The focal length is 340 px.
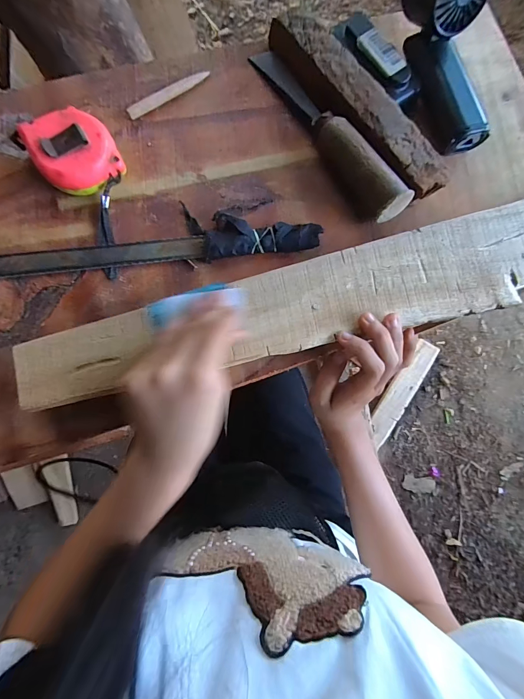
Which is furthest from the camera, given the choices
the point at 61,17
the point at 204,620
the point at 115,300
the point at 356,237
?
the point at 61,17

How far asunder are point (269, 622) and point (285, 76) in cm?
45.9

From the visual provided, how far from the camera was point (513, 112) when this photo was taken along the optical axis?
0.36 meters

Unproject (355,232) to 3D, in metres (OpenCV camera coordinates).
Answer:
(0.089, -0.112, 0.320)

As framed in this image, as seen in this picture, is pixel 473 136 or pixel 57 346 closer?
pixel 57 346

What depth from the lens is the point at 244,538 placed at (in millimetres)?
289

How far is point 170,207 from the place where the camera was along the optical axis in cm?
30.8

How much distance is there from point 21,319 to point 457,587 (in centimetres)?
145.0

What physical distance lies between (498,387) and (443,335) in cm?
26.1

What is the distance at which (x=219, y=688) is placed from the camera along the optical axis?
0.17m

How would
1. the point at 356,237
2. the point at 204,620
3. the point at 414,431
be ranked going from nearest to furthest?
the point at 204,620, the point at 356,237, the point at 414,431

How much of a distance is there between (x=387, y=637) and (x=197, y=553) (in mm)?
140

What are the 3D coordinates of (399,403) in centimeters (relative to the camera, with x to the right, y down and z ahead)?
(48.4, 18.9, 118.4)

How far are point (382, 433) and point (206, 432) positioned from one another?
105.1 centimetres

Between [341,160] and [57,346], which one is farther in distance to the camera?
[341,160]

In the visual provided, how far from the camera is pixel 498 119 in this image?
14.09 inches

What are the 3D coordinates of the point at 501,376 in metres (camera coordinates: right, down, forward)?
(0.869, 0.096, 1.218)

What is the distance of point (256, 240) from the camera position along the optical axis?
30.1 cm

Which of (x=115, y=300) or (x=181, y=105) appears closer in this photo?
(x=115, y=300)

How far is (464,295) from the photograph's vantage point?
0.30 m

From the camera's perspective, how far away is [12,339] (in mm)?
279

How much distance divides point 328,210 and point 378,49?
0.533 feet

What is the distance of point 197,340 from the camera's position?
0.22m
